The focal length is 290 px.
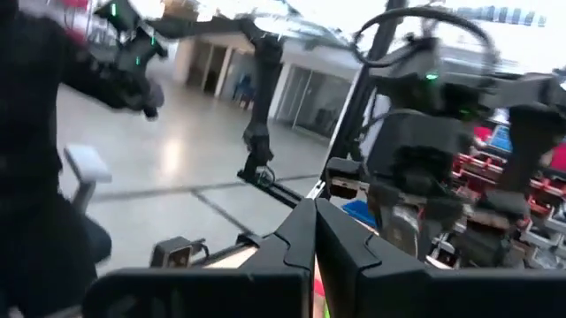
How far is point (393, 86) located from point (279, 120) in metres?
5.37

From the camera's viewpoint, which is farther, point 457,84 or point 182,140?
point 182,140

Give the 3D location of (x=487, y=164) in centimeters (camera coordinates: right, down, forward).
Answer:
(136.2, 3.0, 188.8)

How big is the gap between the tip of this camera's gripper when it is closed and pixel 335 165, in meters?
0.20

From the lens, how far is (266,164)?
0.85 metres

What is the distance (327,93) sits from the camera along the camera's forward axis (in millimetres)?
5247

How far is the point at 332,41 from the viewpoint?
5028 mm

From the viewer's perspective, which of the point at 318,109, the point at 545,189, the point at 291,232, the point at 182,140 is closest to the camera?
the point at 291,232

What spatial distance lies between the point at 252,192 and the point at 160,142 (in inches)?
54.14

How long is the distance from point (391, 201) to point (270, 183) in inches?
23.45

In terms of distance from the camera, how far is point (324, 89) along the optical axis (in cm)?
525.4

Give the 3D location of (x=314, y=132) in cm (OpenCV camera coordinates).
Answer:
(57.2, -53.6, 543.4)

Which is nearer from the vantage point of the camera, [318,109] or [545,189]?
[545,189]

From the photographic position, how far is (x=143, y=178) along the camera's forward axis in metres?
2.43

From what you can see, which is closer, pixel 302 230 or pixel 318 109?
pixel 302 230

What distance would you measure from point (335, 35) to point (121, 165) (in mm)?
4033

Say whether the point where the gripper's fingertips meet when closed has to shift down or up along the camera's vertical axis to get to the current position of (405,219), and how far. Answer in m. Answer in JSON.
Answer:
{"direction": "down", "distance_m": 0.038}

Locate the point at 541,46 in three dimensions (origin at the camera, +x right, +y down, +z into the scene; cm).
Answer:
(289.7, -128.3, 317.3)

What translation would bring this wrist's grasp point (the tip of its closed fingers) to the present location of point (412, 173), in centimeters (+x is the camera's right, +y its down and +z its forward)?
(11.7, -0.5, 17.3)

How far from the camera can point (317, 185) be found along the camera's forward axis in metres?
0.71

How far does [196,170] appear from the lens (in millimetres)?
3022

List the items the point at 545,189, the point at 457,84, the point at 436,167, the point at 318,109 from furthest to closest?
1. the point at 318,109
2. the point at 545,189
3. the point at 457,84
4. the point at 436,167

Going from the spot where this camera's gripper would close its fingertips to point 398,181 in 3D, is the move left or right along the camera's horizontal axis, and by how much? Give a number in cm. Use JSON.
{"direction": "right", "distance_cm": 10.4}

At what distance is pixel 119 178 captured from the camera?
2292 millimetres

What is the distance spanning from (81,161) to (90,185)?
0.08 metres

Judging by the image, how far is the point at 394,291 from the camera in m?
0.04

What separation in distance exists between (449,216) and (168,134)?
4026mm
